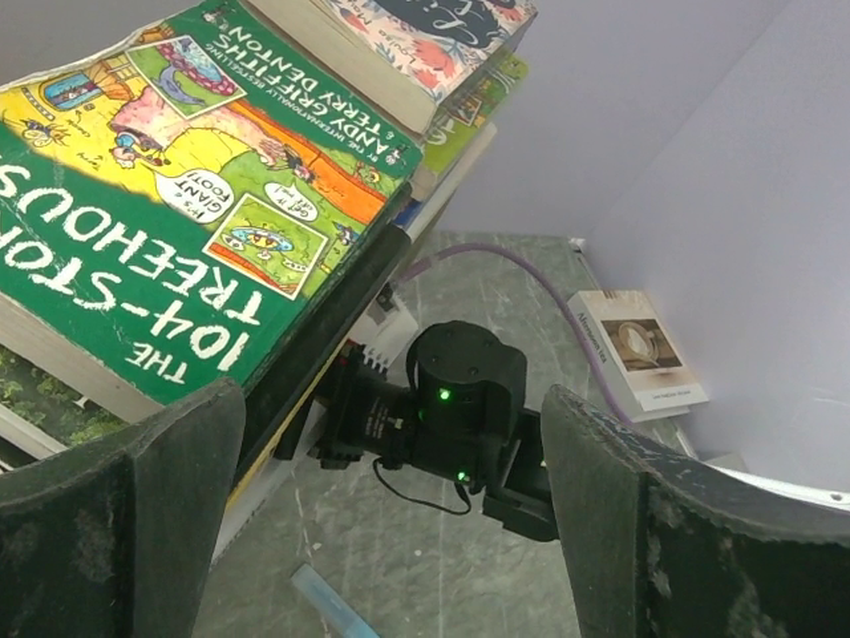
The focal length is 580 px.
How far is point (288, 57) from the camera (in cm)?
29.2
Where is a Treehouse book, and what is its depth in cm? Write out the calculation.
Position in the image: (125, 212)
Endpoints: (2, 88), (298, 323)
Apparent size = √((298 − 2)² + (323 − 88)²) = 378 px
Real size ≈ 13.1 cm
Distance from the camera = focal length × real size / apparent size = 580 × 13.1 / 378 = 20.1 cm
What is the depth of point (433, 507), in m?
0.667
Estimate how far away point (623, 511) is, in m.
0.090
